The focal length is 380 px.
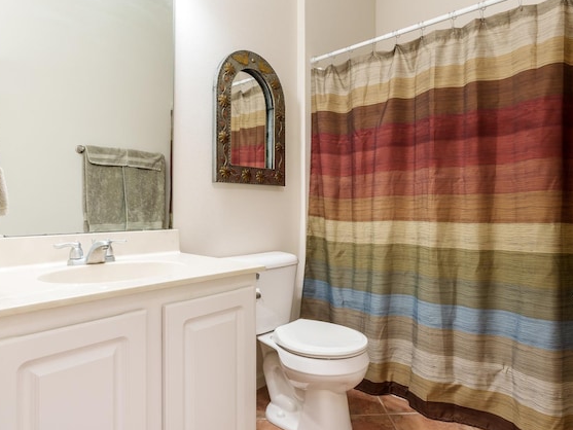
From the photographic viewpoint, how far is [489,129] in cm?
161

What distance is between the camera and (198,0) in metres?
1.72

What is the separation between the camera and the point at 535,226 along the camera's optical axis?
146 cm

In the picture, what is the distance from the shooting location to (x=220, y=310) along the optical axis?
3.99 feet

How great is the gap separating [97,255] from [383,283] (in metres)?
1.29

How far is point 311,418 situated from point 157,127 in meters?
1.38

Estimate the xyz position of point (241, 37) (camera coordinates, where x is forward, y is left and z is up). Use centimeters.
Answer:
(190, 23, 89)

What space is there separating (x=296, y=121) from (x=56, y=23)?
1.21 meters

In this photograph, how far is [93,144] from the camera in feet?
4.79

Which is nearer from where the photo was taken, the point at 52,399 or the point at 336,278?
the point at 52,399

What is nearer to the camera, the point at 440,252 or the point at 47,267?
the point at 47,267

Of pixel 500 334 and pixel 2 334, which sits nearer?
pixel 2 334

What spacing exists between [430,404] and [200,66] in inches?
74.4

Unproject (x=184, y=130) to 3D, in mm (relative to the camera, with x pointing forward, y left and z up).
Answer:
(1705, 456, 381)

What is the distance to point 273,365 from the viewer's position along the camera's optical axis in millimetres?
1824

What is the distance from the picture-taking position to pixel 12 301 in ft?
2.80

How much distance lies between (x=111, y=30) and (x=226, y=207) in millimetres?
871

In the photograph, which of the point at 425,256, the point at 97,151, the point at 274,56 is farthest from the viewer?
the point at 274,56

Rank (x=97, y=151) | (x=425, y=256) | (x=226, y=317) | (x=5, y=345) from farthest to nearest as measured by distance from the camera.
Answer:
(x=425, y=256) → (x=97, y=151) → (x=226, y=317) → (x=5, y=345)

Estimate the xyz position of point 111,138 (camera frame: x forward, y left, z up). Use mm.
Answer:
(1512, 691, 304)

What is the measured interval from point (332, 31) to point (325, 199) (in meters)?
1.05

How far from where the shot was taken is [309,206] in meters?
2.16

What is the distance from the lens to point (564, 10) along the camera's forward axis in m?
1.40
